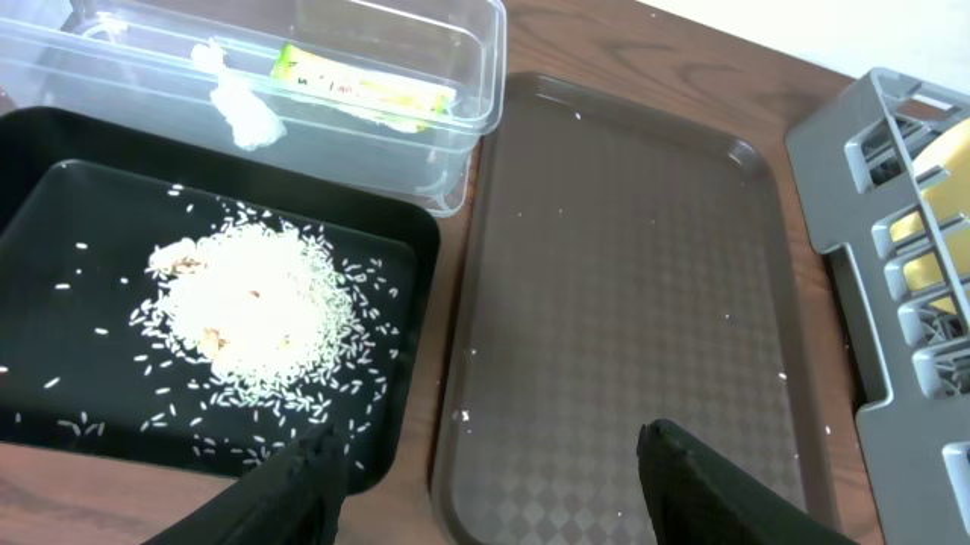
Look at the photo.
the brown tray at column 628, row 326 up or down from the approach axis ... down
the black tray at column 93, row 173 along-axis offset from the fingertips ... 26 centimetres
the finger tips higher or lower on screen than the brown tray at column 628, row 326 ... lower
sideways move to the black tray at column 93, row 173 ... left 27 centimetres
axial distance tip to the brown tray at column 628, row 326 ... 26 centimetres
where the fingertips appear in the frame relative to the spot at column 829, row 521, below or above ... above
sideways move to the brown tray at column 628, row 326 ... right 11 centimetres
